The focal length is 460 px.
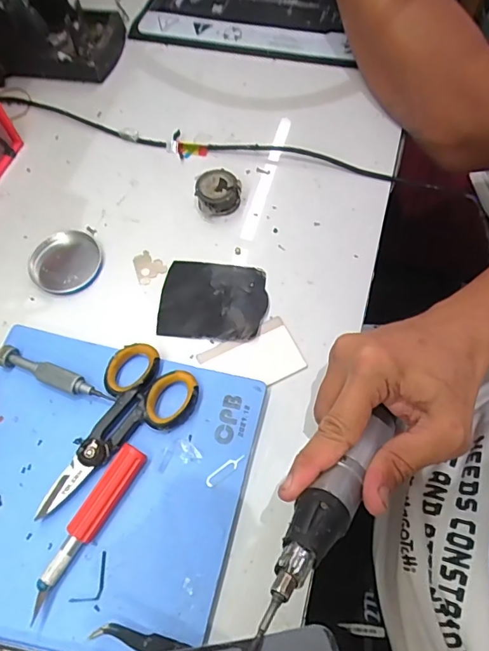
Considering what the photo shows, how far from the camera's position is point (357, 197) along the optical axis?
17.47 inches

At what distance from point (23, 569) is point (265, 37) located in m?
0.614

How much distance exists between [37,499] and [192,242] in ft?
0.818

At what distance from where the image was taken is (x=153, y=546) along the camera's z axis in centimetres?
31.6

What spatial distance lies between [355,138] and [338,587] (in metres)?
0.460

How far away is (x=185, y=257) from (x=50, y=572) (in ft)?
0.875

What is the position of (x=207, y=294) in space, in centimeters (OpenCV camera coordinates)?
(-3.2, -2.7, 40.2)

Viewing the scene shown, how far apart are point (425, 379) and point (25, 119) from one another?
1.670 feet

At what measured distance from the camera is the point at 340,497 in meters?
0.252

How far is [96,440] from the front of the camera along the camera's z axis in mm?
333

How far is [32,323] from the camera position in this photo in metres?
0.406

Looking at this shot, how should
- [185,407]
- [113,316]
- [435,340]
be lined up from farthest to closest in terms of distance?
[113,316] > [185,407] > [435,340]

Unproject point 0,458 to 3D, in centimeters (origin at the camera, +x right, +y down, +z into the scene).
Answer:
(-18.4, 10.0, 34.8)

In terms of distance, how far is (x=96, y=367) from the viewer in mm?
370

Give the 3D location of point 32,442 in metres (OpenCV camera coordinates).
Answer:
(-0.162, 0.090, 0.352)

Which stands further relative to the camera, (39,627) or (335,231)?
(335,231)

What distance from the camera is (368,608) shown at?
15.41 inches

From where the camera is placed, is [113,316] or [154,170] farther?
[154,170]

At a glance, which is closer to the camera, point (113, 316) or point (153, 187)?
point (113, 316)

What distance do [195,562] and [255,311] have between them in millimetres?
195

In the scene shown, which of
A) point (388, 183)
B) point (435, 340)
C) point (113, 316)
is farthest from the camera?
point (388, 183)

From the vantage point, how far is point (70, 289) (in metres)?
0.417

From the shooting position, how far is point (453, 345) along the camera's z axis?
291 mm
